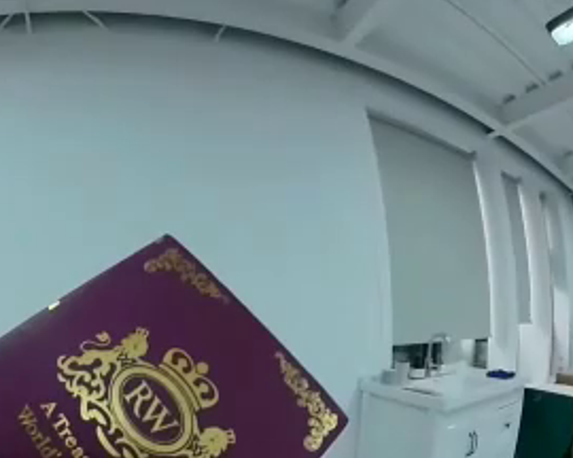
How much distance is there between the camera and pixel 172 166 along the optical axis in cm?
144.9

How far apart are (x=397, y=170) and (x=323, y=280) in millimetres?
1219

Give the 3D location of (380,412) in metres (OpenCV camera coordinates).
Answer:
(0.541, 0.882, 1.543)

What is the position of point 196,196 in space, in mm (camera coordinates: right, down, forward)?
(-400, -161, 1466)

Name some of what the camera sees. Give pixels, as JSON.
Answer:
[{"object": "cover", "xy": [130, 408]}]

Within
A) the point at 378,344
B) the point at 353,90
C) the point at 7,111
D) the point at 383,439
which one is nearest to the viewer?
the point at 7,111

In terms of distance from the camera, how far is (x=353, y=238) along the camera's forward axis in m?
1.890

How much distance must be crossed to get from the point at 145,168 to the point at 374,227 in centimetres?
131.2

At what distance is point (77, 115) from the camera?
1283 millimetres

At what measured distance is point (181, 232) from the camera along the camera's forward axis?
1.381 m

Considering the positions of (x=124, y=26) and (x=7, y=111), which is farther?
(x=124, y=26)

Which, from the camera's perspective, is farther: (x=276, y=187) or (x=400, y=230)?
(x=400, y=230)

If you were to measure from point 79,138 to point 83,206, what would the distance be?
338 mm

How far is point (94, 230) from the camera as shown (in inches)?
46.54

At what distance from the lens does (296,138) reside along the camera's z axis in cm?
186.8

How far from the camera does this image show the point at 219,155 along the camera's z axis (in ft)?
5.218

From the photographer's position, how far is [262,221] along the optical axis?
63.32 inches

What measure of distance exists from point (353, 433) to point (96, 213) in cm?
173.5
